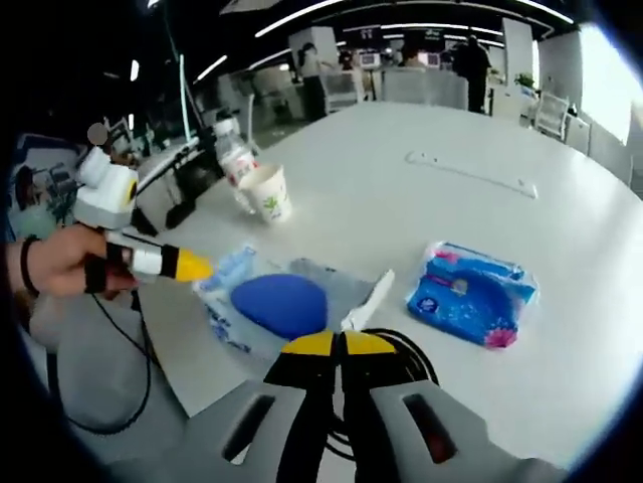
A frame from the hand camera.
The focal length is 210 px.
I'm trying to figure out if pixel (479,213) or pixel (425,139) is closer to the camera. Which?
=> That's pixel (479,213).
I'm trying to figure out if pixel (274,244) or pixel (244,129) is closer to the camera. Which?
=> That's pixel (274,244).
I'm trying to figure out if pixel (430,315) or pixel (309,131) is closer to the camera. Which?
=> That's pixel (430,315).
Report the depth value at pixel (222,75). A rough figure will do.
=> Maybe 3132 millimeters.
What is the direct line distance between pixel (244,129) and pixel (425,139)? A rough figure will do.
=> Around 1391 millimeters, point to point.
How far are pixel (479,213) and pixel (222,75) from each other? A rough figure will do.
=> Around 5079 millimeters, point to point.
